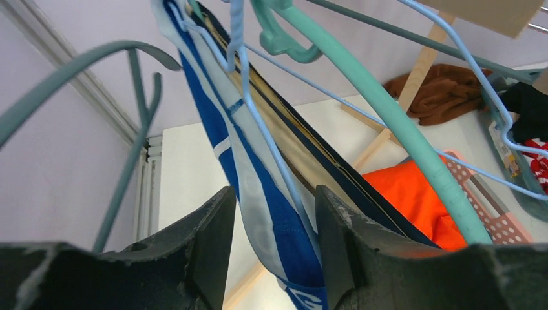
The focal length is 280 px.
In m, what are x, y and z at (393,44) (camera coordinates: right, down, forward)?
(0.256, -0.247, 0.618)

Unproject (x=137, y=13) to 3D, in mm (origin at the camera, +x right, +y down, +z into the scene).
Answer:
(-240, -242, 472)

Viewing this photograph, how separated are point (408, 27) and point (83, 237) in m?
0.740

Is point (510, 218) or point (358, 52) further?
point (358, 52)

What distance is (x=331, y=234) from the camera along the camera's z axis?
0.104 metres

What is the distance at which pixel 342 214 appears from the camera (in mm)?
100

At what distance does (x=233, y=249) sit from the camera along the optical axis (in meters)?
0.549

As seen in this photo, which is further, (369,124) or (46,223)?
(369,124)

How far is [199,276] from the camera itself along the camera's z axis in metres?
0.079

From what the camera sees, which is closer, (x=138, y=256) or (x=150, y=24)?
(x=138, y=256)

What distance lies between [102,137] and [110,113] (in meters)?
0.059

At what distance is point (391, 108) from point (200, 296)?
10.1 cm

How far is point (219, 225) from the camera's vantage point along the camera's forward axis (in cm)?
10.6

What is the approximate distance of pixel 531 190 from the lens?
50.0 cm

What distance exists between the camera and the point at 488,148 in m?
0.629

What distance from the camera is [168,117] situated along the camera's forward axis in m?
0.686

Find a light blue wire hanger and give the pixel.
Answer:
(242, 64)

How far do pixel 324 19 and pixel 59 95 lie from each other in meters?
0.499
